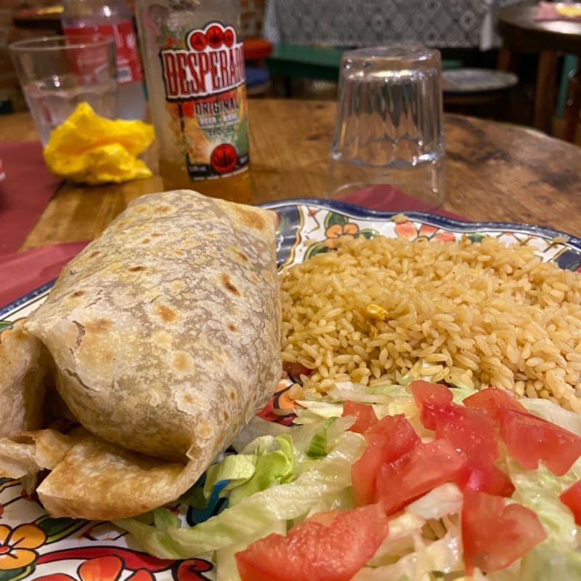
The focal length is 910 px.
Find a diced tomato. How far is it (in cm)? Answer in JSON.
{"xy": [417, 473], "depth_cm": 29.6}
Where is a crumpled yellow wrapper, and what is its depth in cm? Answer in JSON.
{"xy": [98, 149], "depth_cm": 52.1}
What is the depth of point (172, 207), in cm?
37.1
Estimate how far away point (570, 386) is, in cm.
35.1
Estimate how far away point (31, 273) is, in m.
0.423
